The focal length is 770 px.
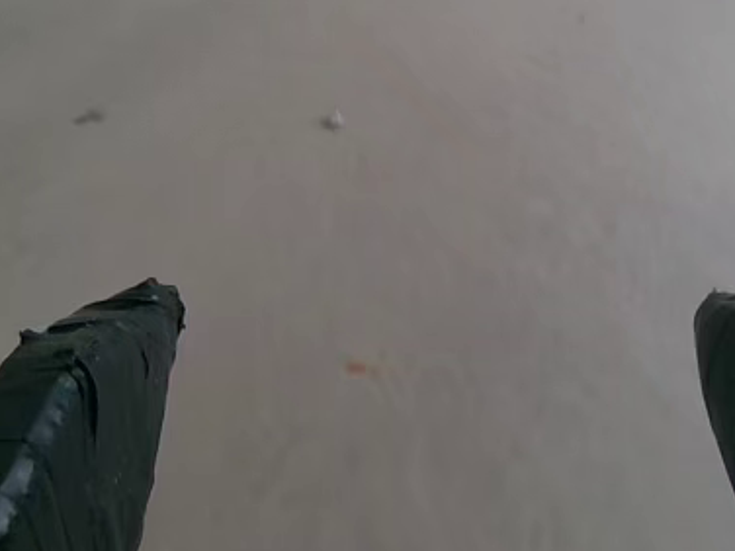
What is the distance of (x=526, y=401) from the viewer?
171mm

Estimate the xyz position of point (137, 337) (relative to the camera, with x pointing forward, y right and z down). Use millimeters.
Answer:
(88, -26, 7)

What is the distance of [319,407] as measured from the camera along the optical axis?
0.167 m

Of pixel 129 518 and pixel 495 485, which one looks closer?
pixel 129 518

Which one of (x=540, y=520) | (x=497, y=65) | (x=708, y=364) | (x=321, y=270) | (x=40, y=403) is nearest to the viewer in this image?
(x=40, y=403)

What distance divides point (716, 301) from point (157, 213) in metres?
0.142

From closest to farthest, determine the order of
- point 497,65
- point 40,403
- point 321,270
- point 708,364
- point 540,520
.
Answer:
1. point 40,403
2. point 708,364
3. point 540,520
4. point 321,270
5. point 497,65

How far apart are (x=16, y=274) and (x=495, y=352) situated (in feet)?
0.381

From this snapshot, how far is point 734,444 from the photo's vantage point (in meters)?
0.092

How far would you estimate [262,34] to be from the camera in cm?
24.7

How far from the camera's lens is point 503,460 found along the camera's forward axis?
0.162m

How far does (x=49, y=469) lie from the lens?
0.063 m

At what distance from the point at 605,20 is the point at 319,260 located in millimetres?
141

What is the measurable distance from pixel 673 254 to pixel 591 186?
29mm

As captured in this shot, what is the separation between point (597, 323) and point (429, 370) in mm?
43

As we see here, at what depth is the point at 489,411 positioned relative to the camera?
0.555 feet

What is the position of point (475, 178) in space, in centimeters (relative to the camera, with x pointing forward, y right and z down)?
(21.2, 3.0, -2.7)

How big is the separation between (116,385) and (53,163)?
0.149 meters

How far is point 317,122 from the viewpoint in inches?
8.79

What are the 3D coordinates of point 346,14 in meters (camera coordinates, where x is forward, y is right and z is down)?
(0.255, -0.007, -0.087)

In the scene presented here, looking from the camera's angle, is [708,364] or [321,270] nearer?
[708,364]

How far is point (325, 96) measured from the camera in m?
0.230

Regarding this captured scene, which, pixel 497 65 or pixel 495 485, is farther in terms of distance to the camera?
pixel 497 65
